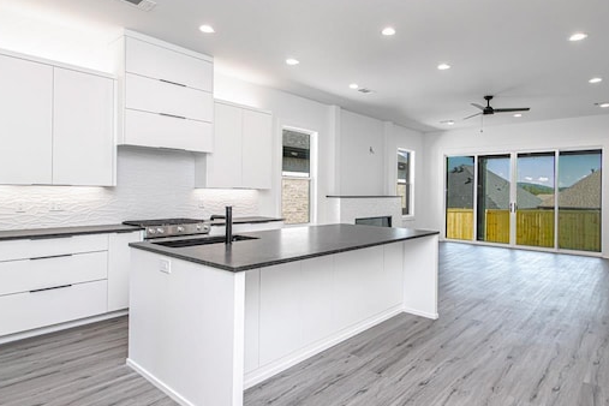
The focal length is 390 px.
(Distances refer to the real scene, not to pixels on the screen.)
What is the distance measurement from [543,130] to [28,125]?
27.9 ft

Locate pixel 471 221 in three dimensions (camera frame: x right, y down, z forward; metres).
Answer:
(3.94, 0.44, 8.98)

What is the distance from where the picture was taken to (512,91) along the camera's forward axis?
5.61 m

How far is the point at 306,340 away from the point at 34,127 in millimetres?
2919

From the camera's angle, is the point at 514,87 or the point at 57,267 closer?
the point at 57,267

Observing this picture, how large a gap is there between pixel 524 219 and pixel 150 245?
314 inches

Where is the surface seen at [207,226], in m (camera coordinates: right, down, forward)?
(-1.12, 0.27, 4.65)

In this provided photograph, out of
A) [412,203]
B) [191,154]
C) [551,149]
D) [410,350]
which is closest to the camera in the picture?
[410,350]

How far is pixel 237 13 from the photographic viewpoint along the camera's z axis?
3433mm

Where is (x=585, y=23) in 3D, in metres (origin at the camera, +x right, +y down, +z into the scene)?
(2.51, -1.60, 3.28)

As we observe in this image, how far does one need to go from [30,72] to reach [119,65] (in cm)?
76

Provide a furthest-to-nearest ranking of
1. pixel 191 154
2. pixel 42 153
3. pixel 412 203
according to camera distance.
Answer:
pixel 412 203, pixel 191 154, pixel 42 153

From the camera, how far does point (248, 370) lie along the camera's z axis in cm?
251

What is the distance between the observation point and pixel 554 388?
2398 mm

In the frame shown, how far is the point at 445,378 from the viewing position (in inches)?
101

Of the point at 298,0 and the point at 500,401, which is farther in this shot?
the point at 298,0

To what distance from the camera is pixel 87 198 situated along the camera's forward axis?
13.5 ft

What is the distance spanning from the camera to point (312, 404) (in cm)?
228

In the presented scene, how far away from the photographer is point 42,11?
11.7 feet

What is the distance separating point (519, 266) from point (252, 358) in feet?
17.7

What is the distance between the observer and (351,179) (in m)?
7.36

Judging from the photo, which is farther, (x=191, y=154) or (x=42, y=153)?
(x=191, y=154)

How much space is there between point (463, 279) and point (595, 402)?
3197 mm
